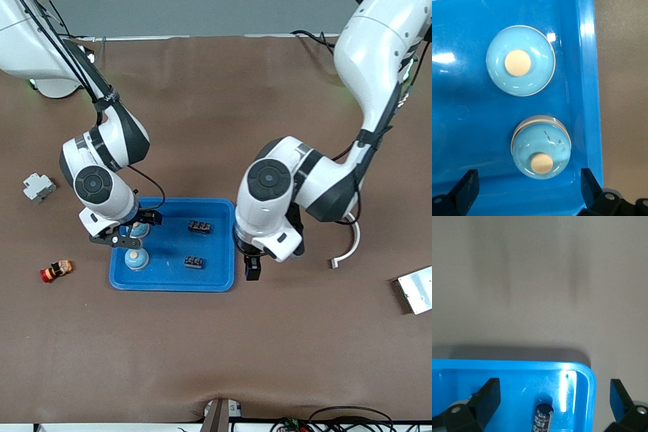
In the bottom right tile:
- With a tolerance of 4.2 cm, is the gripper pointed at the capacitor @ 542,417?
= Nope.
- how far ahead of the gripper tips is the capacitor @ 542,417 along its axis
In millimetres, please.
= 110
